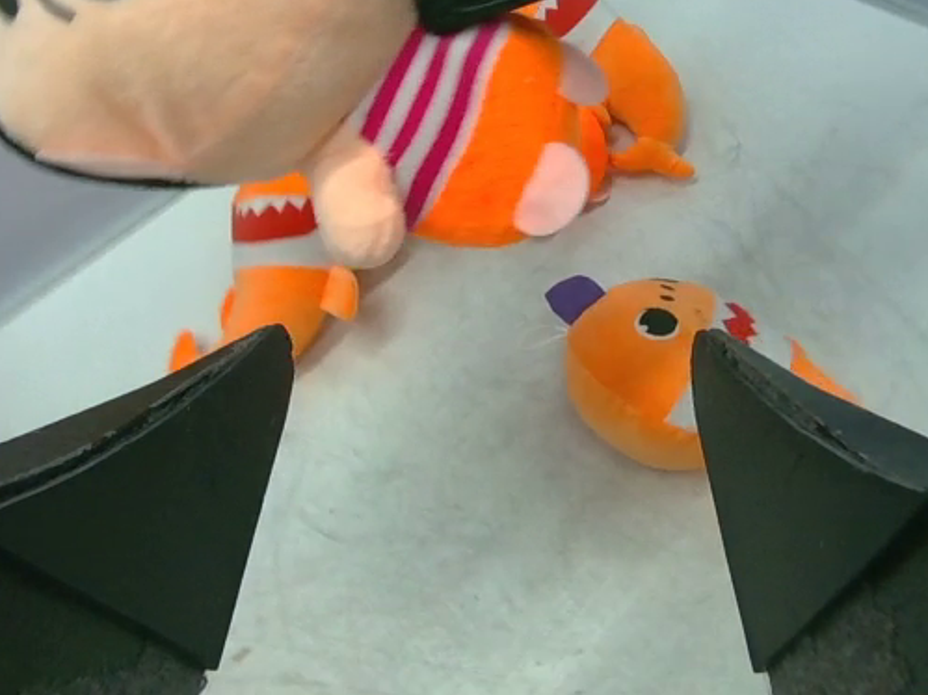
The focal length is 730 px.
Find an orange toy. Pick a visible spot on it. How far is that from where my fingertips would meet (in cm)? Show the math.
Where the fingertips would meet: pixel (494, 343), depth ≈ 14.9 cm
Orange toy: pixel (289, 287), depth ≈ 48.6 cm
Forward = object depth − fingertip depth = 48.6 − 14.9 = 33.7 cm
Right of the fingertips ≈ -14.8 cm
Down from the fingertips ≈ 0.2 cm
Total distance = √(forward² + right² + down²) = √(33.7² + (-14.8)² + 0.2²) = 36.8 cm
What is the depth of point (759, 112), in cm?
60.0
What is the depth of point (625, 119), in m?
0.587
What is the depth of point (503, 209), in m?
0.223
